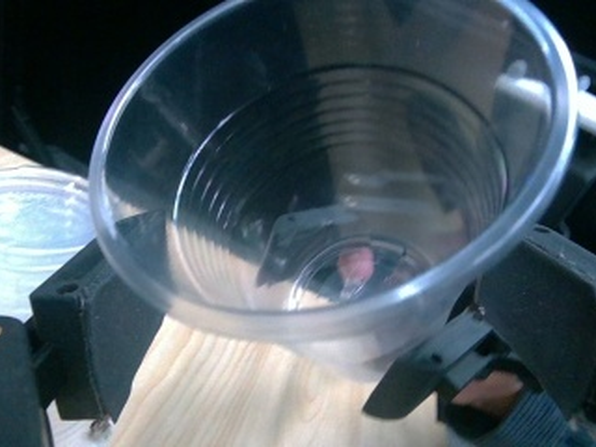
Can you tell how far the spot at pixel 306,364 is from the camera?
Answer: 364 millimeters
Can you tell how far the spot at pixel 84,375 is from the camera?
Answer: 67 millimeters
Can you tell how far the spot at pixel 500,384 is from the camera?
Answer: 211 millimeters
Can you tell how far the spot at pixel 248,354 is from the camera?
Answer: 347 millimeters
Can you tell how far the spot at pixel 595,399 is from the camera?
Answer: 67 millimeters
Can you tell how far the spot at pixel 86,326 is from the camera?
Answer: 64 millimeters
